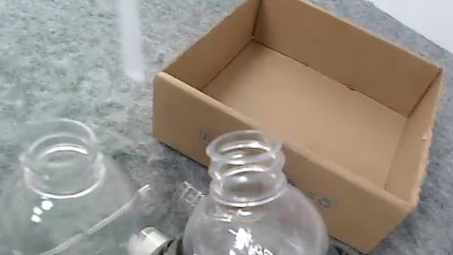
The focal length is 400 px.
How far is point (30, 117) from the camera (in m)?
0.242
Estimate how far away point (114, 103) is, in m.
0.263
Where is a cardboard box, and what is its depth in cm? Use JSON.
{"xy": [285, 69], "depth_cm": 32.5}
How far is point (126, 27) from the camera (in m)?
0.310
